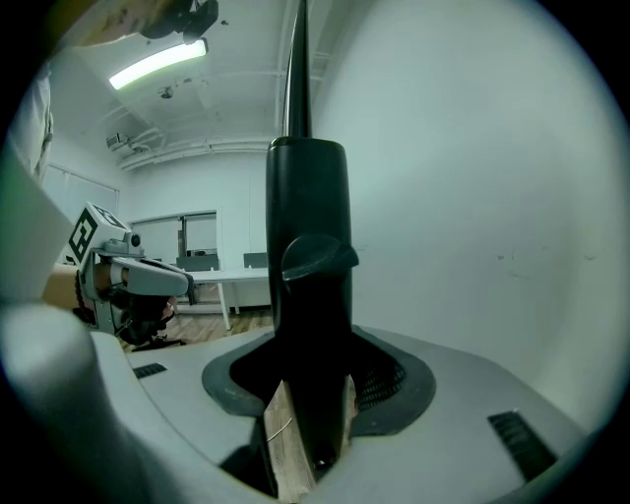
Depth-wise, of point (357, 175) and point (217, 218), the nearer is point (357, 175).
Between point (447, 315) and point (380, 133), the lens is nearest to point (447, 315).
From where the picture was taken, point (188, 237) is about 7.3 feet away.
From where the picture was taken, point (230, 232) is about 7.5 feet away.
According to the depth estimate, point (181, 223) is 7.1 feet from the camera.
